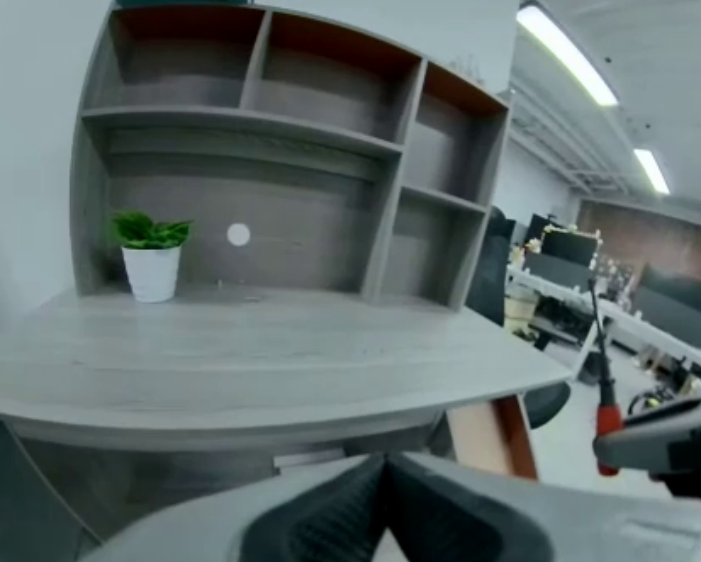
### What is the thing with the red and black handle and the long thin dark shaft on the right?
A screwdriver

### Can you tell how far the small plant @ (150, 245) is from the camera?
39 cm.

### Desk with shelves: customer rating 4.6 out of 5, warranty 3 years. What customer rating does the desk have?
4.6 out of 5

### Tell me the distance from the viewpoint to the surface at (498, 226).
111 cm.

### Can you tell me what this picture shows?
A grey desk with built-in shelves and a small potted plant on it, seen past a gripper, with an office-like room in the background on the right.

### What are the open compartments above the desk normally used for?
They are used for storing or displaying things like books and ornaments.

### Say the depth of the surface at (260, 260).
59 cm.

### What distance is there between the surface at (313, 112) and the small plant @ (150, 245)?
42 cm.

